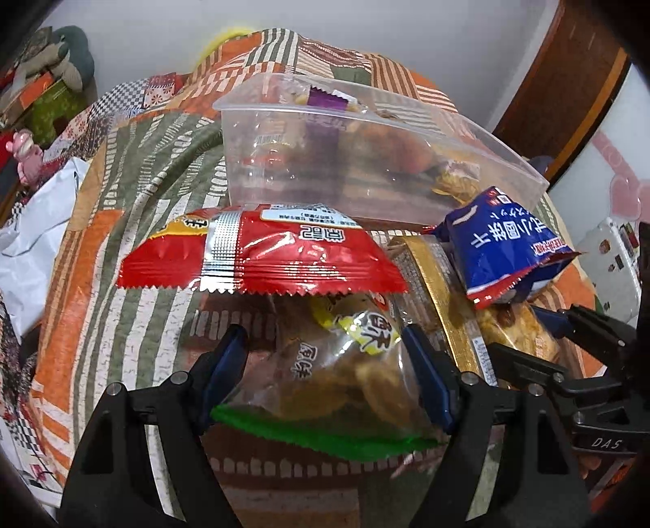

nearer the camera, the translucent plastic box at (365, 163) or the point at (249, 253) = The point at (249, 253).
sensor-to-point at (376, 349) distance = 75 mm.
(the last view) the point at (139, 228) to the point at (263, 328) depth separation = 28 mm.
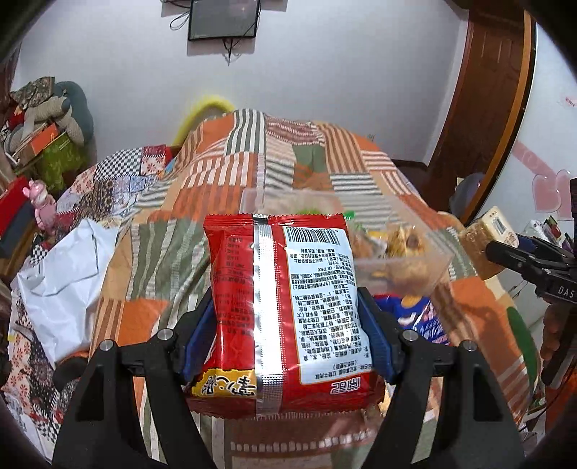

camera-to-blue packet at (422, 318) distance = 182 mm.
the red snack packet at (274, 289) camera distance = 96 mm.
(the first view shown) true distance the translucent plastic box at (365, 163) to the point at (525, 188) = 145 mm.
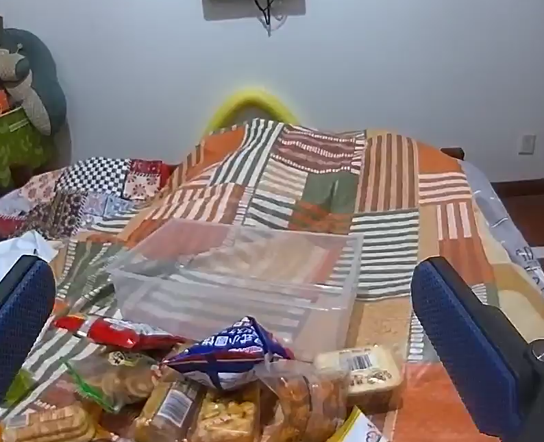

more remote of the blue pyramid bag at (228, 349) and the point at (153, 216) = The point at (153, 216).
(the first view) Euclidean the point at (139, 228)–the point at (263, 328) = 130 mm.
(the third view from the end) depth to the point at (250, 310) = 131 mm.
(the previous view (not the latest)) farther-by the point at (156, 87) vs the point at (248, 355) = 891 mm.
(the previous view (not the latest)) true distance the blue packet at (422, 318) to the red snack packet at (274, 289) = 175 mm.
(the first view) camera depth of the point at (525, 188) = 154 mm.
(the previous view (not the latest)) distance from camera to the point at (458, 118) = 1446 mm.
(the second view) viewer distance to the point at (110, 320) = 234 mm.
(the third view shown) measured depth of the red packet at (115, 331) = 361 mm.
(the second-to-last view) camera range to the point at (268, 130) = 587 mm.
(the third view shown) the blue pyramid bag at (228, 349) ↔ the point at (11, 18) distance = 2051 mm.
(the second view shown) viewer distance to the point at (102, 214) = 599 mm.
